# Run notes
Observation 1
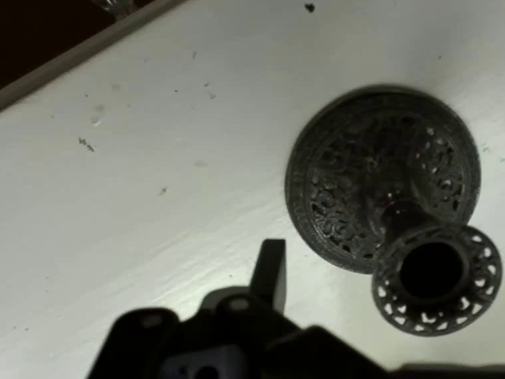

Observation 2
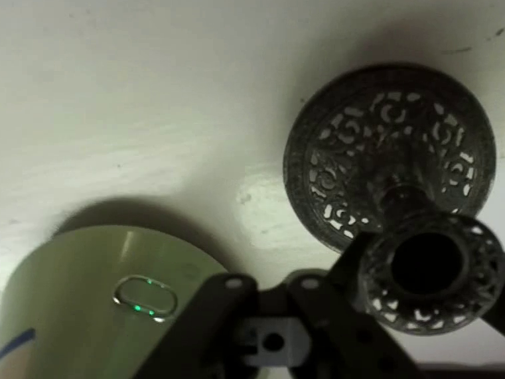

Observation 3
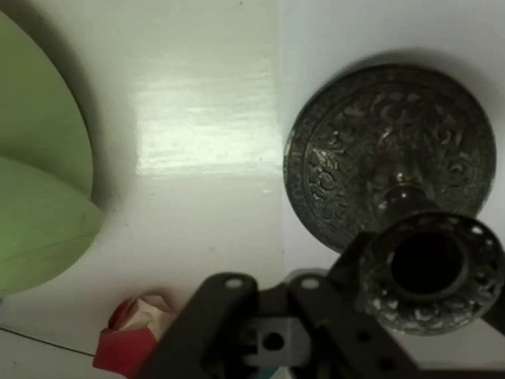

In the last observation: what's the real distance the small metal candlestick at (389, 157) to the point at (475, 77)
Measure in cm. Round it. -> Looks like 5 cm.
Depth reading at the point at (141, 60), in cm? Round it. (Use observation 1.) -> 21 cm or so.
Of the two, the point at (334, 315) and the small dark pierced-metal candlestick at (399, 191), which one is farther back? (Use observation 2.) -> The small dark pierced-metal candlestick at (399, 191) is the farther one.
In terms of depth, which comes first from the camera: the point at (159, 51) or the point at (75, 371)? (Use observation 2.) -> Should be the point at (75, 371).
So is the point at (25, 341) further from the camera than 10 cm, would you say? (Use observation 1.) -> Yes.
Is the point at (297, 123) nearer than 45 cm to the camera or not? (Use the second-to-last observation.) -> Yes.
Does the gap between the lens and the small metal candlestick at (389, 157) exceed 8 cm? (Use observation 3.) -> Yes.
